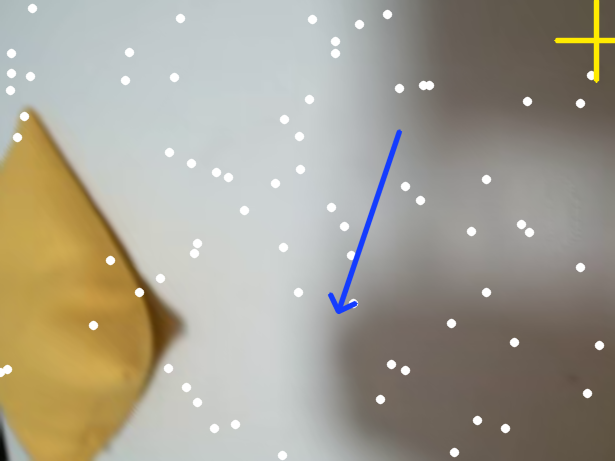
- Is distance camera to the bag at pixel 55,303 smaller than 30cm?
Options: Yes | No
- Yes
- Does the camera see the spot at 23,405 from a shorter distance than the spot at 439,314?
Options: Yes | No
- No
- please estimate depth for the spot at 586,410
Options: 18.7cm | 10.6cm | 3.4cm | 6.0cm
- 10.6cm
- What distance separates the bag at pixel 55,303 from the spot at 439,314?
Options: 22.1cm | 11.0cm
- 11.0cm
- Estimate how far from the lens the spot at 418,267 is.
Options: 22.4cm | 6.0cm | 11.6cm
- 11.6cm
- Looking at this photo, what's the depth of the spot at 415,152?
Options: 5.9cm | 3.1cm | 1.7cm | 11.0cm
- 11.0cm
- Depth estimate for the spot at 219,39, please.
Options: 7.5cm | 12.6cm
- 12.6cm
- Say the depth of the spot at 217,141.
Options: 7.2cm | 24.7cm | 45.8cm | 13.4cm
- 13.4cm
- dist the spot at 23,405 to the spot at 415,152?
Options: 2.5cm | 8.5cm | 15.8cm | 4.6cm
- 15.8cm
